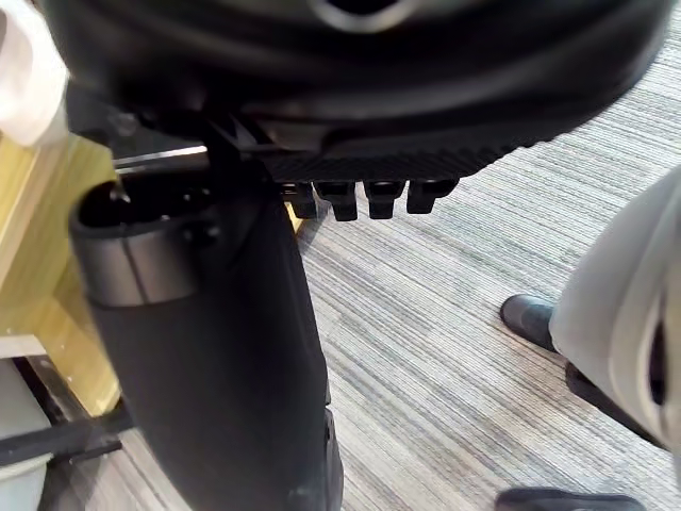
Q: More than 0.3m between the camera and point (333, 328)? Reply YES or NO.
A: YES
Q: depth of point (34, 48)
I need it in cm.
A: I'd estimate 20.7cm.
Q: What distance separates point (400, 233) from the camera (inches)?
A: I'd say 23.5in.
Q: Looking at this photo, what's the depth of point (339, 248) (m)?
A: The depth is 0.642m.
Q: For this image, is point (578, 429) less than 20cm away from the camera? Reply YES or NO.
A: NO
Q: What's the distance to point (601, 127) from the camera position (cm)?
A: Approximately 49.5cm.
